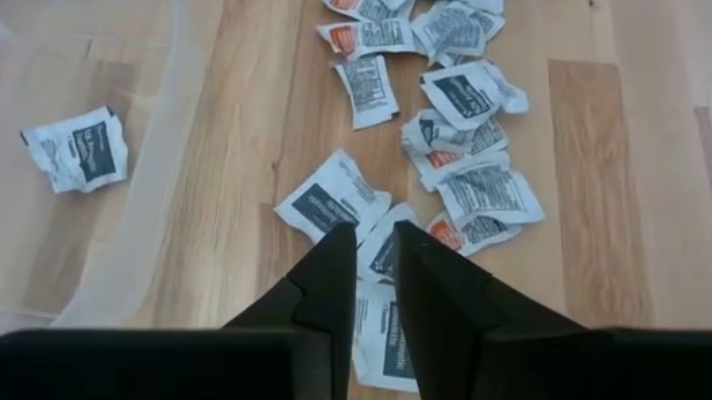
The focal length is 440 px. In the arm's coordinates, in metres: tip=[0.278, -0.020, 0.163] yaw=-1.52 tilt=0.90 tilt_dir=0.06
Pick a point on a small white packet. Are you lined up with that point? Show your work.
Small white packet: at (80, 152)
Going straight down, the gripper lands at: (360, 342)
Error right in the picture ≈ -0.162 m
Error up in the picture ≈ 0.100 m
Picture right, in the arm's axes = (cos(yaw), sin(yaw)) = (cos(-1.52), sin(-1.52)) = (0.051, -0.999)
Picture up, in the arm's axes = (-sin(yaw), cos(yaw)) = (0.999, 0.051)
Move = error right × picture right + error up × picture up = -0.162 × (0.051, -0.999) + 0.100 × (0.999, 0.051) = (0.092, 0.167) m
New position = tip + move = (0.278, -0.020) + (0.092, 0.167) = (0.370, 0.147) m
Length of the move = √(0.092² + 0.167²) = 0.191 m
Lined up (within 0.02 m)? 0.191 ≥ 0.02, so no
